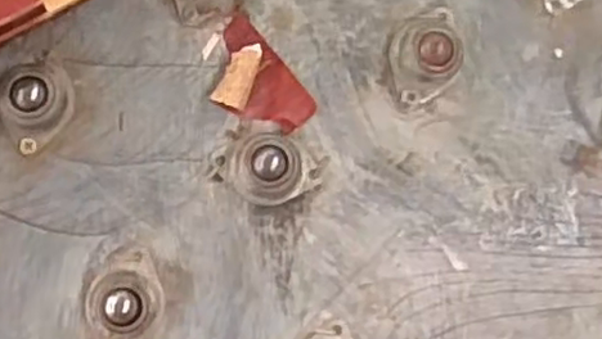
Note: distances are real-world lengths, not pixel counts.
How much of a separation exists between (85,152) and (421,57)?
0.472 feet

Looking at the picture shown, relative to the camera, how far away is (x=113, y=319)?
12.81 inches

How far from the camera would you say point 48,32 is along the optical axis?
348mm

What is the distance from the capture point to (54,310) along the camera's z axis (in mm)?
338

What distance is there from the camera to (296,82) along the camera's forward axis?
0.358 meters

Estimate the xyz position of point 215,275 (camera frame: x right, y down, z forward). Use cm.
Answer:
(-3.5, 4.3, 34.8)

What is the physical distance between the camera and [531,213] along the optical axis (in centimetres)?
36.8

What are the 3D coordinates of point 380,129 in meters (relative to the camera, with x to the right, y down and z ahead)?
(0.033, -0.017, 0.364)

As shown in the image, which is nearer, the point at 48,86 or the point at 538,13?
the point at 48,86

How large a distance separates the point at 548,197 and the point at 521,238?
0.071ft

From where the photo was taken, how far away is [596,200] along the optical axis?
0.373 m

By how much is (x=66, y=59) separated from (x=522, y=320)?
220 millimetres

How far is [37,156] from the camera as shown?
1.124 ft

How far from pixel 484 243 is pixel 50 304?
0.593 feet

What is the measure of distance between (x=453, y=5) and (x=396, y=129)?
0.199ft

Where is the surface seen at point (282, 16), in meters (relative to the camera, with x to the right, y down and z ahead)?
(-0.008, -0.066, 0.363)

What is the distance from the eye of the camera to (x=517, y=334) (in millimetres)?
362

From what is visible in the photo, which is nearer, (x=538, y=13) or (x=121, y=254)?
(x=121, y=254)

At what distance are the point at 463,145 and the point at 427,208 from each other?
32 mm

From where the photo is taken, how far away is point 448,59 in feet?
1.159
